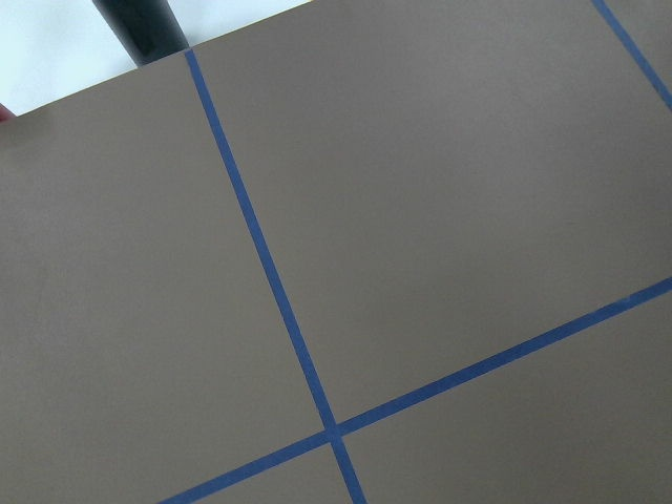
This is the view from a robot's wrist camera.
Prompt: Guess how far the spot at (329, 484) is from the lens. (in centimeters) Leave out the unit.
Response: 37.7

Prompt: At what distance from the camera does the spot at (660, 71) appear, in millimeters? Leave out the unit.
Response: 461

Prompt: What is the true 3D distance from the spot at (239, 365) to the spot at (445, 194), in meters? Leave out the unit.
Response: 0.233

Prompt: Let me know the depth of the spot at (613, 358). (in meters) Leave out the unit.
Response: 0.390

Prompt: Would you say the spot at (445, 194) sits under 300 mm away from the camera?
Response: no

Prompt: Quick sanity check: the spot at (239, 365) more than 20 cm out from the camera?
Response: yes

